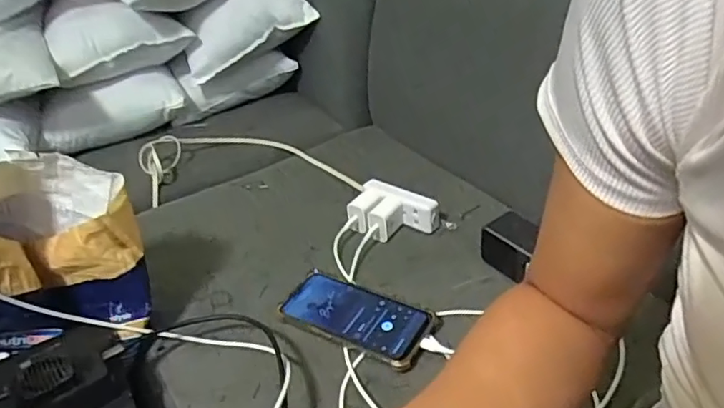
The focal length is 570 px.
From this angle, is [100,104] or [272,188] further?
[100,104]

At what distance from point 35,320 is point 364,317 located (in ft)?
1.107

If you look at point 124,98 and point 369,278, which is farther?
point 124,98

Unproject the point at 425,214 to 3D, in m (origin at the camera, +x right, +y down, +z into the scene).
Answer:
(0.082, 0.013, 0.735)

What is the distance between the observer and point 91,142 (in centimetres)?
102.4

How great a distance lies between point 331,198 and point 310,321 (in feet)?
0.868

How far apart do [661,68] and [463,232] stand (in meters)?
0.560

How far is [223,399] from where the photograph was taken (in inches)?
21.84

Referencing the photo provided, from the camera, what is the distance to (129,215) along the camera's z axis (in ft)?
1.877

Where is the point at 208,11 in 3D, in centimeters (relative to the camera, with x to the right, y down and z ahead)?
(-27.0, -33.8, 100.1)

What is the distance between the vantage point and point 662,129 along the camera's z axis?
0.673 feet

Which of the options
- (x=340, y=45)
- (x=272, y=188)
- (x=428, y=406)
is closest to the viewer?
(x=428, y=406)

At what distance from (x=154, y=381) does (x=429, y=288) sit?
315 mm

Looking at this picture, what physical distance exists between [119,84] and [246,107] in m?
0.259

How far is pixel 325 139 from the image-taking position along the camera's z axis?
101.8 centimetres

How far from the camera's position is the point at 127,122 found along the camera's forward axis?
102.8 centimetres

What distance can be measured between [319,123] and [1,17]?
53.8 cm

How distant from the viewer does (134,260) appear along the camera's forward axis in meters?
0.588

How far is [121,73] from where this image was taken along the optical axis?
3.287 ft

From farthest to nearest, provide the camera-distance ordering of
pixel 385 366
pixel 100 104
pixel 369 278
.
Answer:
pixel 100 104
pixel 369 278
pixel 385 366

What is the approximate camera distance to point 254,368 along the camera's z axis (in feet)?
1.899

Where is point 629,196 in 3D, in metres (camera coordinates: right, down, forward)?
(0.116, -0.003, 0.247)

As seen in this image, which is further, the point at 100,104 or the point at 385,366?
the point at 100,104
